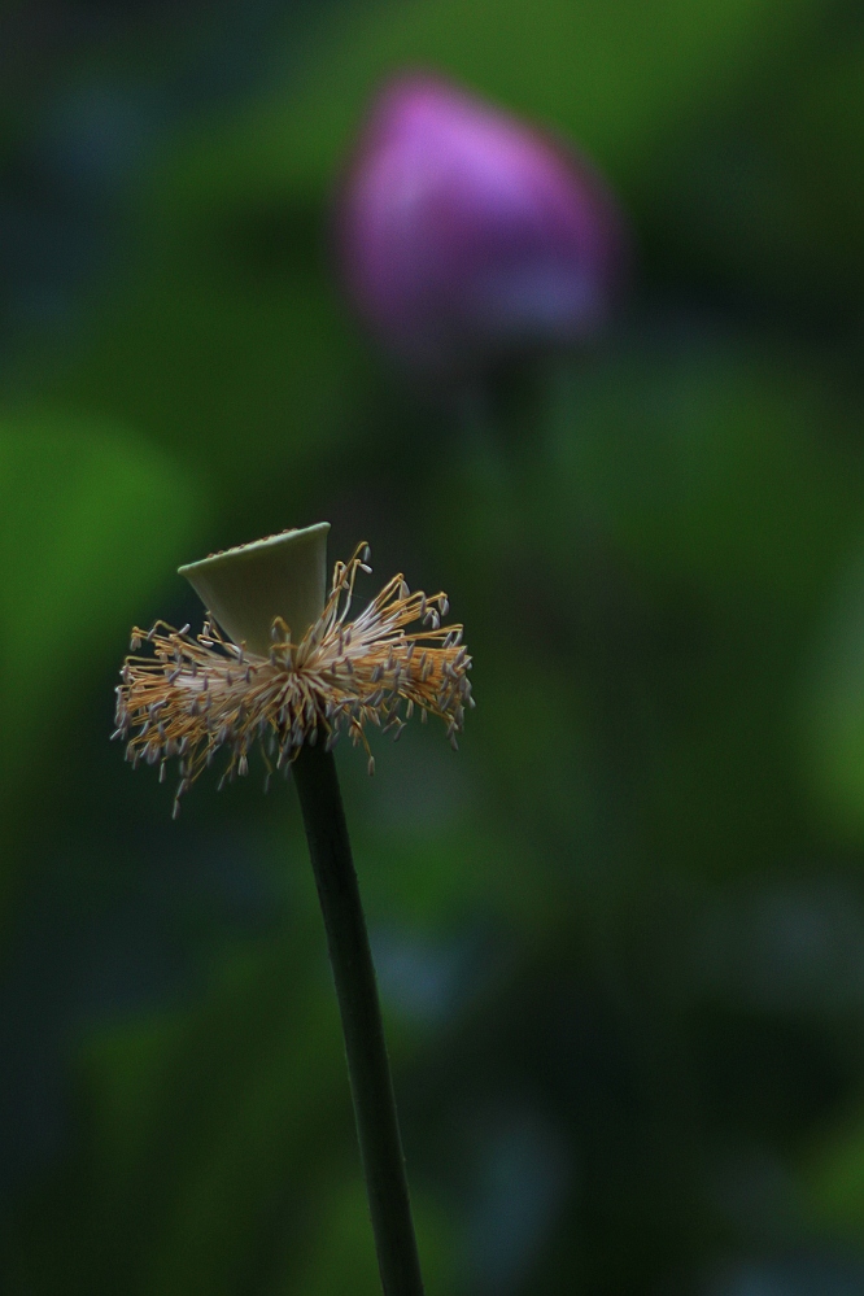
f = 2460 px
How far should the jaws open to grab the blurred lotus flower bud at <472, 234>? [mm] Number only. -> 93
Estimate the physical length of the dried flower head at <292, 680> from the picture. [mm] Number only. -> 71
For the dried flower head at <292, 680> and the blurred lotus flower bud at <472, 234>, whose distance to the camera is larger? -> blurred lotus flower bud
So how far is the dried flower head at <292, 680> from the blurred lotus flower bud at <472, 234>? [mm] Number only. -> 404
